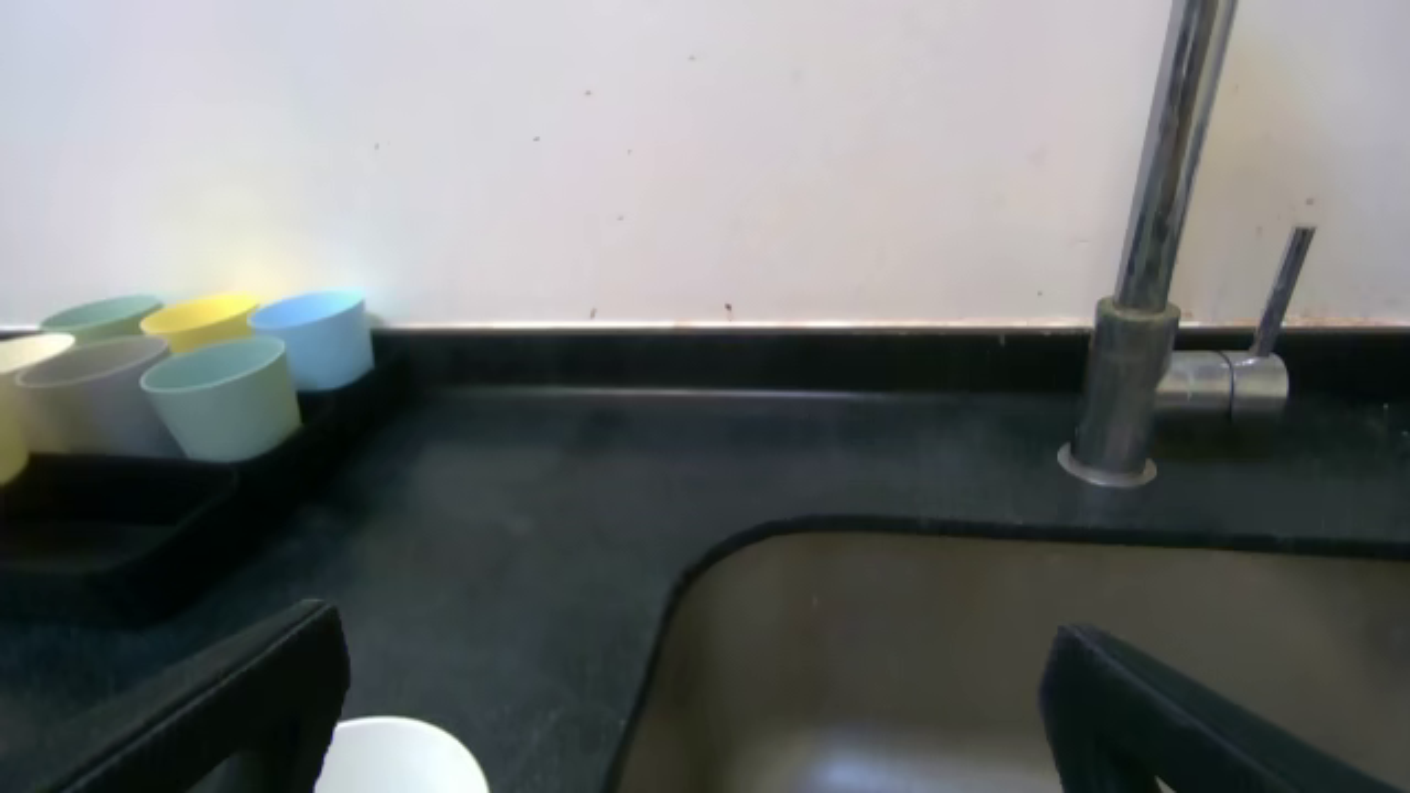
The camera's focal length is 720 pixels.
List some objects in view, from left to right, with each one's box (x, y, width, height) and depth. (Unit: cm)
black tray: [0, 355, 410, 271]; 41.5 cm
gray cup: [15, 337, 163, 119]; 41.6 cm
light green cup: [40, 295, 123, 49]; 53.4 cm
yellow cup: [141, 293, 117, 62]; 51.4 cm
light green cup: [141, 337, 159, 126]; 39.9 cm
blue cup: [249, 291, 123, 101]; 48.2 cm
sink: [610, 520, 800, 273]; 30.6 cm
metal faucet: [1058, 0, 257, 487]; 35.7 cm

